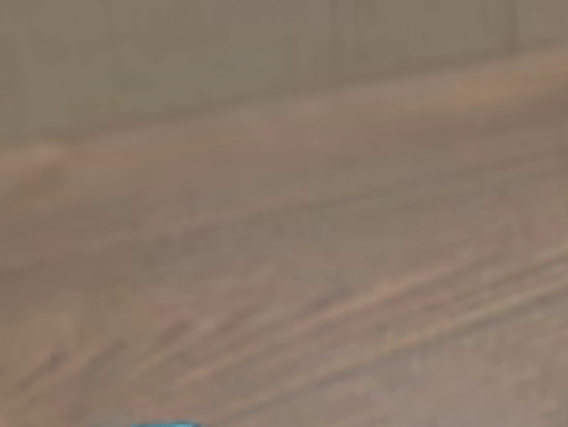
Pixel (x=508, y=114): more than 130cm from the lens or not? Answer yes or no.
no

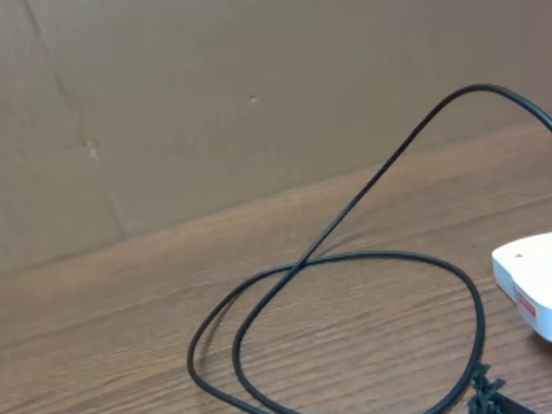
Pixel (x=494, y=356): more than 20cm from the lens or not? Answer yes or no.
yes

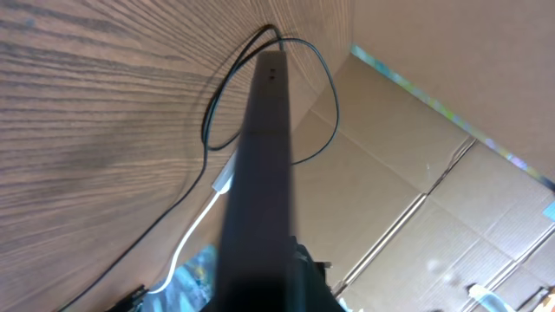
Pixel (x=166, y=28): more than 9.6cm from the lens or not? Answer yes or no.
yes

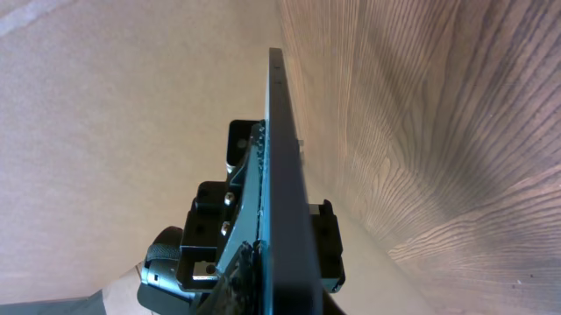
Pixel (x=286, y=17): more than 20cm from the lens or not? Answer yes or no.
yes

